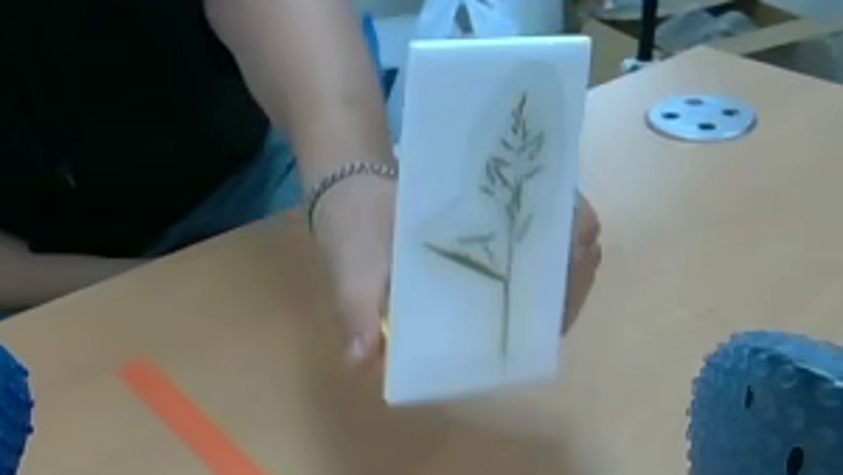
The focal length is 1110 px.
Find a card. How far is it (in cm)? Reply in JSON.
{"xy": [481, 212], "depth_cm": 40.9}
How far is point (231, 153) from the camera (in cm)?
95.2
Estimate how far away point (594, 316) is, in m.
0.619
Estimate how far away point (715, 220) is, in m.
0.691
